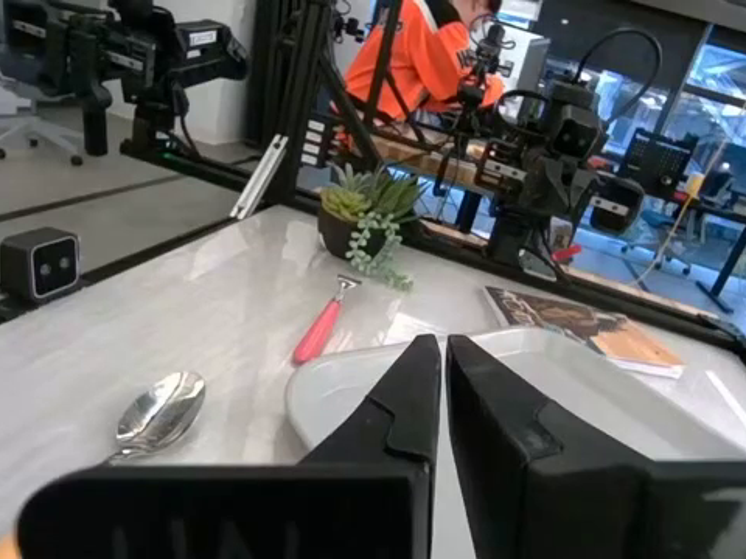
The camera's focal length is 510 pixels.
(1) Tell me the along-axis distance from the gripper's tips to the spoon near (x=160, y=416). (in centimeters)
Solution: 15.0 cm
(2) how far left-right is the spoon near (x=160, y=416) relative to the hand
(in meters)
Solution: 0.154 m left
